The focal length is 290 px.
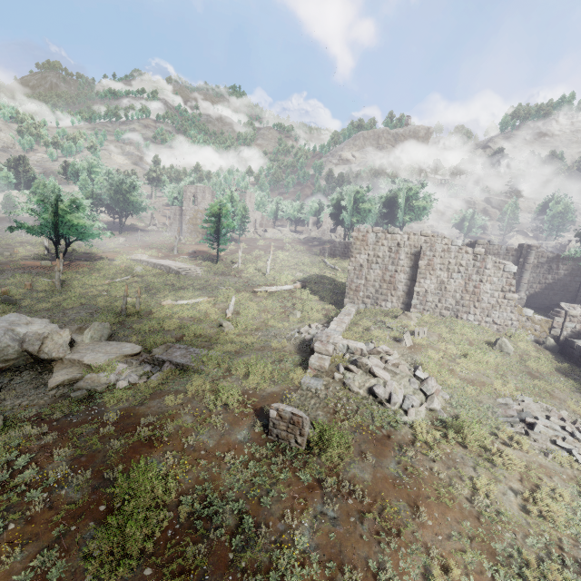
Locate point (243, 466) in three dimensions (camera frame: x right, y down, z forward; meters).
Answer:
(-1.42, 5.32, 8.80)

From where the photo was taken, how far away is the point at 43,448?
28.5 ft

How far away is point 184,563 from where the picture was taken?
6516 millimetres

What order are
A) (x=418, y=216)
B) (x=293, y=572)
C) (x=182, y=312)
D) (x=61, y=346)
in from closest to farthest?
(x=293, y=572), (x=61, y=346), (x=182, y=312), (x=418, y=216)

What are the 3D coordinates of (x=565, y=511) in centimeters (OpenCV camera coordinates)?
(794, 639, 840)

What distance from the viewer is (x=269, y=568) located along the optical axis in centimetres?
653

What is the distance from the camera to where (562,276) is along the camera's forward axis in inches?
1040

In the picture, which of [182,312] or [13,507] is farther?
[182,312]

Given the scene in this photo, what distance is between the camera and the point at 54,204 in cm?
3506

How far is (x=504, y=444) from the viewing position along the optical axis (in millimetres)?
10695

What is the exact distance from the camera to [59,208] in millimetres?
36469

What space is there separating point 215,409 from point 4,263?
1748 inches

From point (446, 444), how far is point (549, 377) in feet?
32.7

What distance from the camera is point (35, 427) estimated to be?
374 inches

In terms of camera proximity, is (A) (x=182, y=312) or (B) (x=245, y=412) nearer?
(B) (x=245, y=412)

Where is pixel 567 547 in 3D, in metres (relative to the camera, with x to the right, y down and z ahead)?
(7.27, 6.74, 7.61)

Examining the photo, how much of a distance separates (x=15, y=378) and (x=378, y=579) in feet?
54.4

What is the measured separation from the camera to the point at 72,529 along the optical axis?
6.75 m

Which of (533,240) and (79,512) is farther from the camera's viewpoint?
(533,240)

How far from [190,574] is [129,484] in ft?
8.87

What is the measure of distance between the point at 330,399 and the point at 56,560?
8522 millimetres

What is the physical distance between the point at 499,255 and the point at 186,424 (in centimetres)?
3068

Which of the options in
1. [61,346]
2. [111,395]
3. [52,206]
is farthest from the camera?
[52,206]
